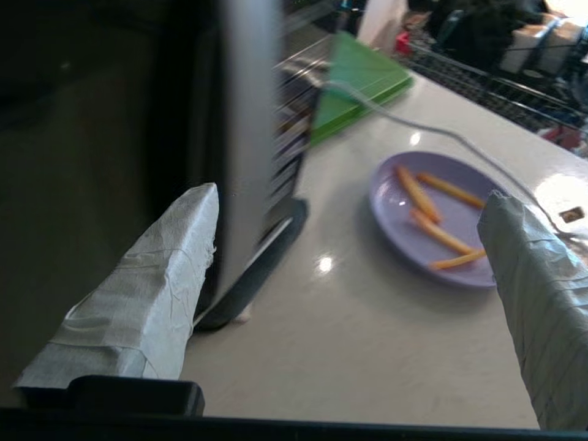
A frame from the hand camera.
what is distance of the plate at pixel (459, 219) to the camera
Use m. 0.474m
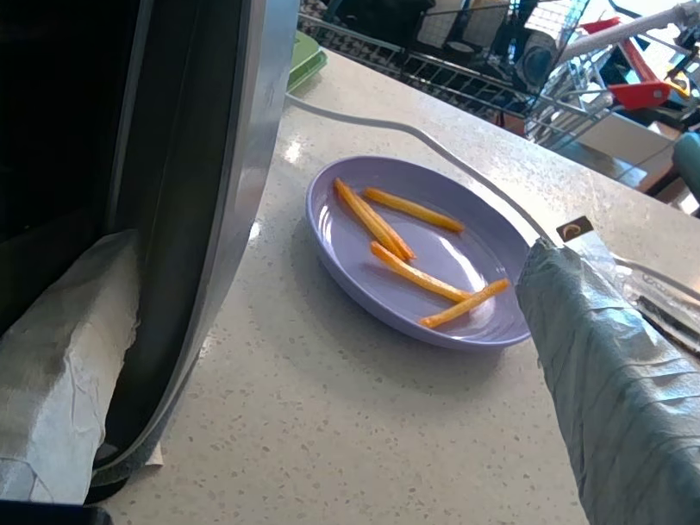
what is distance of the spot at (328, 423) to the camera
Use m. 0.313m
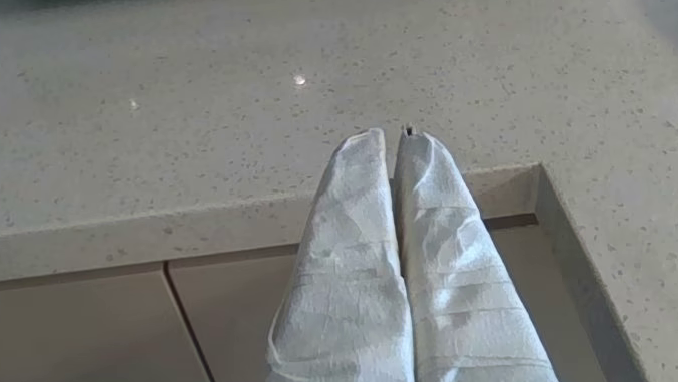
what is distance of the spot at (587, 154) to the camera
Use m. 0.352m
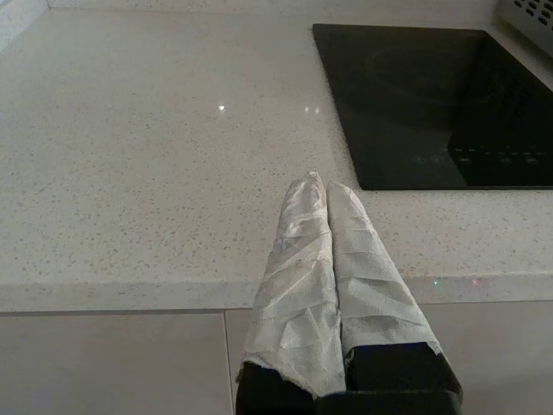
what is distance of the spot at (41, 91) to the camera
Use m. 0.524m
